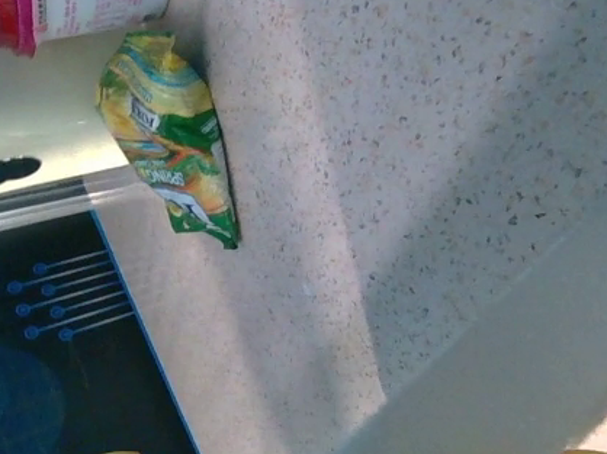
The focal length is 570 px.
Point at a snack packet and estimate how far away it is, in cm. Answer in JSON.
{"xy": [154, 99], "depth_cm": 34.5}
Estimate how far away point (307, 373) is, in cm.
38.3
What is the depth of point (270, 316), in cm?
40.7
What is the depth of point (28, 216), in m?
0.820
